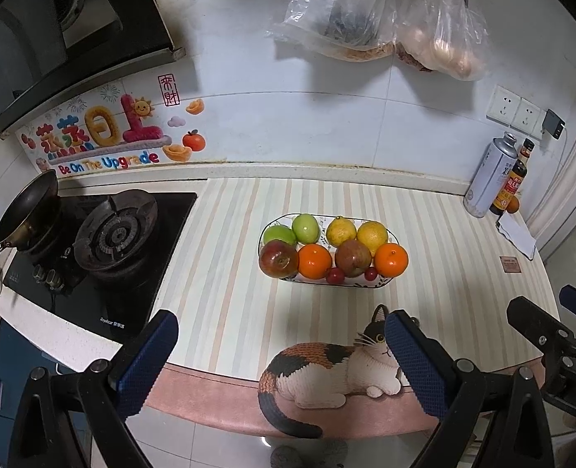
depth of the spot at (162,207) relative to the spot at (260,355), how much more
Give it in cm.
about 20.8cm
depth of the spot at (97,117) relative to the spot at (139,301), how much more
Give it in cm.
about 6.6cm
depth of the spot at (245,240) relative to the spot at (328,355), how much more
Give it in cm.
about 14.8cm
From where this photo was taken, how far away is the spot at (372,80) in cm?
about 42.0cm
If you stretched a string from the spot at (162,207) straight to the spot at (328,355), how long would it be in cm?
about 51.3cm
